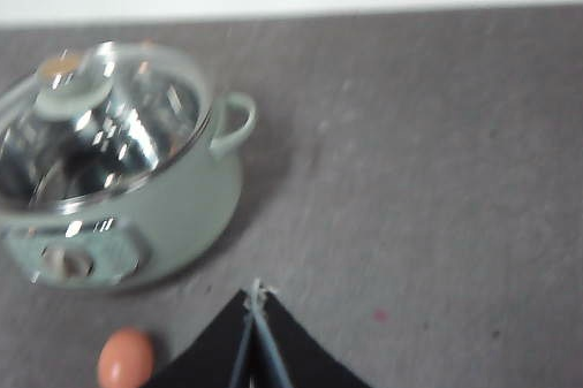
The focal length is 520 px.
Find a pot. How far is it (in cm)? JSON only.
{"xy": [112, 197], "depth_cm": 40.4}
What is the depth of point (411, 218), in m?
0.501
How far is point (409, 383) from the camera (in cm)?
39.6
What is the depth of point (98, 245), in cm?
42.1
